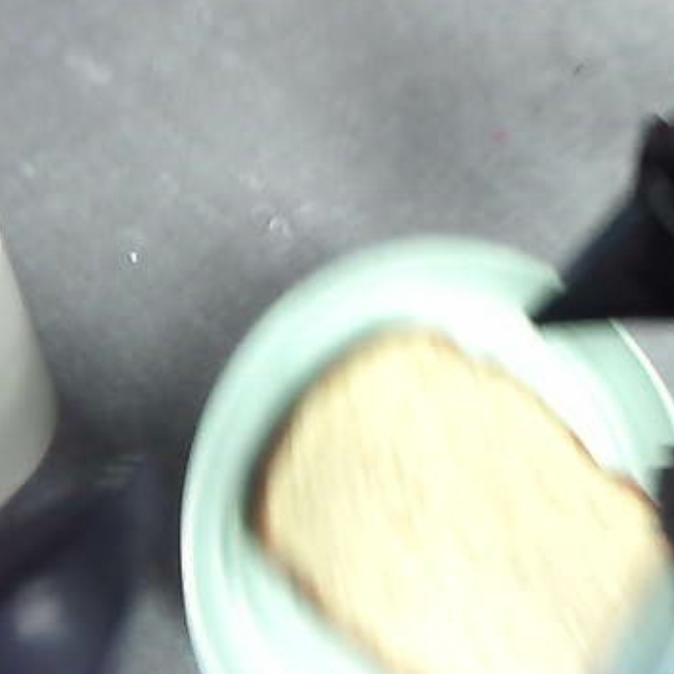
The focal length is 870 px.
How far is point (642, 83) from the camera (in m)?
0.593
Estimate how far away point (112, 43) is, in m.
0.510
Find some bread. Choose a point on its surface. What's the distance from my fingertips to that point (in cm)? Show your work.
Where the fingertips would meet: pixel (406, 477), depth ≈ 13.3 cm
Bread: pixel (427, 502), depth ≈ 26.2 cm
Forward = object depth − fingertip depth = 26.2 − 13.3 = 12.9 cm
Right of the fingertips ≈ 0.7 cm
Down from the fingertips ≈ 3.4 cm
Distance = √(forward² + right² + down²) = √(12.9² + 0.7² + 3.4²) = 13.4 cm
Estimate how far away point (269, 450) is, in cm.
27.4
